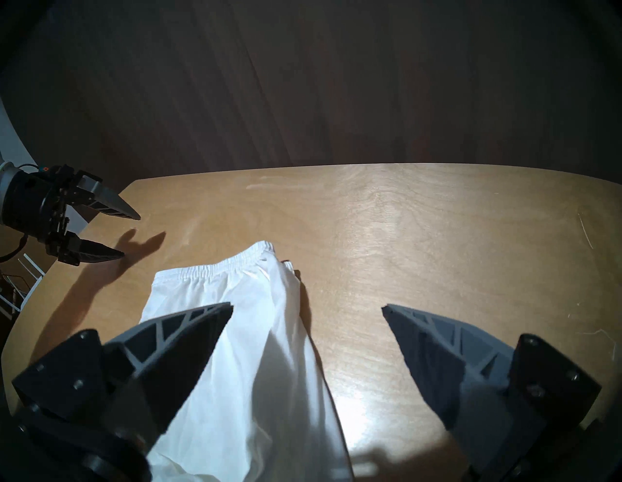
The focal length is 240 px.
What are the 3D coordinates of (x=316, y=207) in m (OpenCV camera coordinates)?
(0.009, -0.034, 0.252)

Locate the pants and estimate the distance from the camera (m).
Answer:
(242, 336), 0.163 m

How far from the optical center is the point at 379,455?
0.333ft

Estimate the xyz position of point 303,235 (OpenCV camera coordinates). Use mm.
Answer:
(-4, -4, 230)

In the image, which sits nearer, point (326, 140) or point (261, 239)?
point (261, 239)

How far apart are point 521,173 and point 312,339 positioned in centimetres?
24.1

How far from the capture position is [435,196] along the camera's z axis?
0.208 m

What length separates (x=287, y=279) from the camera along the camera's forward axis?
0.171 metres

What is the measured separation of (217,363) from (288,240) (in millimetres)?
122

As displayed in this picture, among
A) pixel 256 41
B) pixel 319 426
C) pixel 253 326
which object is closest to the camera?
pixel 319 426

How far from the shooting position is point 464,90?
578 mm

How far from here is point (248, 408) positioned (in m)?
0.129

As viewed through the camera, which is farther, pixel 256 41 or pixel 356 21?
pixel 256 41

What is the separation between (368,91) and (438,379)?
2.732 feet

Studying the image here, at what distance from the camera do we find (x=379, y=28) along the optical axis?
0.551 m

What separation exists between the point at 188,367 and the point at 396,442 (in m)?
0.109

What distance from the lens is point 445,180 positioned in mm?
218

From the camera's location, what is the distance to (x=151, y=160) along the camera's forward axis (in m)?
1.501
